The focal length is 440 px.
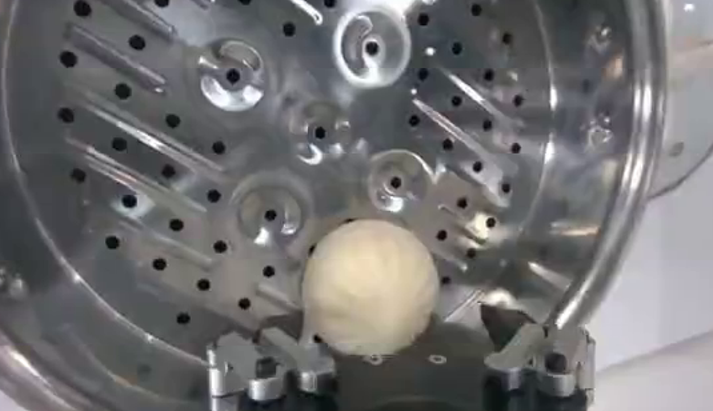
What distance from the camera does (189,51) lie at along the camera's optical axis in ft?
0.690

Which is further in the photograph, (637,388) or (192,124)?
(637,388)

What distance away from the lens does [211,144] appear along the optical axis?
0.219 metres

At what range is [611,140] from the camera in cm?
21.2

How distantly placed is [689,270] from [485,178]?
427 millimetres

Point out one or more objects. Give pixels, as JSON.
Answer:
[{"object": "baozi", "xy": [372, 288]}]

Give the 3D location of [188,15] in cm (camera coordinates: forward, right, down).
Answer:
(20.7, -7.8, -8.9)

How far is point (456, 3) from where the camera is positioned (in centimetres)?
23.3

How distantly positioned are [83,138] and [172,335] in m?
0.103

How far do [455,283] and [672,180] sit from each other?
36.5 centimetres

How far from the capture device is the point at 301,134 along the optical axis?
22.8 cm

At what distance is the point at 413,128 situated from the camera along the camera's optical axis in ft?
0.785

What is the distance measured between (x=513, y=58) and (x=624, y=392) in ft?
1.372

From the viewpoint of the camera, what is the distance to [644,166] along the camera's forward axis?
0.196 metres

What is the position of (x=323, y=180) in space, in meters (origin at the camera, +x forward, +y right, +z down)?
(0.234, -0.017, -0.013)

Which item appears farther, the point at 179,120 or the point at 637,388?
the point at 637,388

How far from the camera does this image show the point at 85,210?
20.7cm
